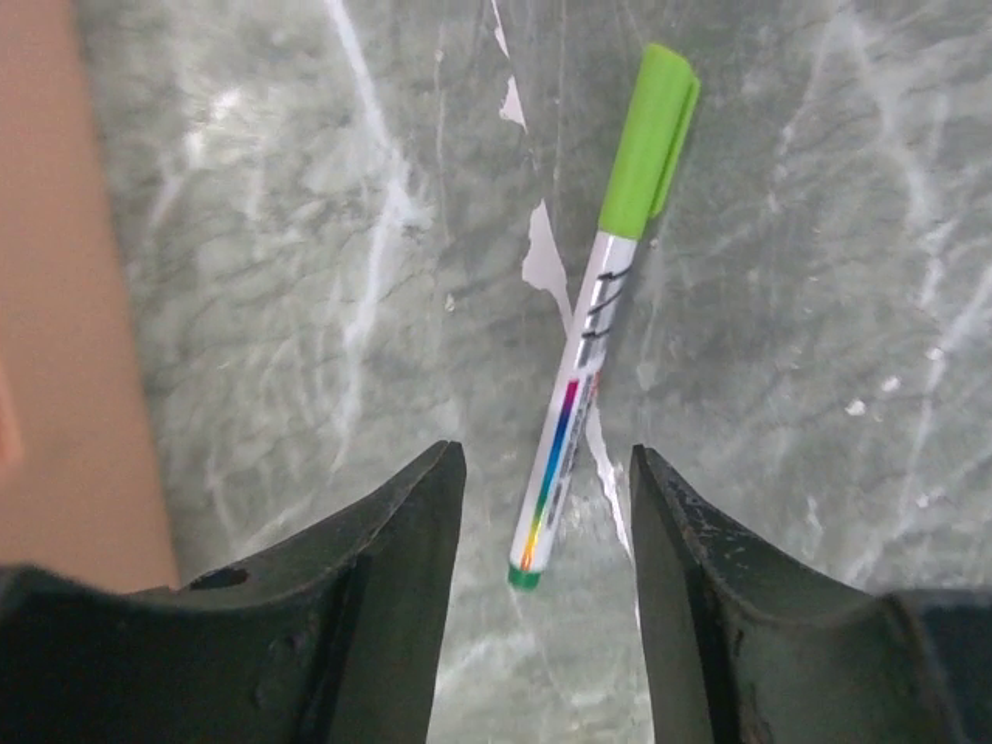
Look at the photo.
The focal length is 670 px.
**Question:** If a banner gradually covered the image from the bottom up, which of the green pen cap at 650,138 or the white pen at 572,406 would be hidden first?
**Answer:** the white pen

**Question:** Does the green pen cap at 650,138 appear somewhere other than left of the photo's centre?
**Answer:** yes

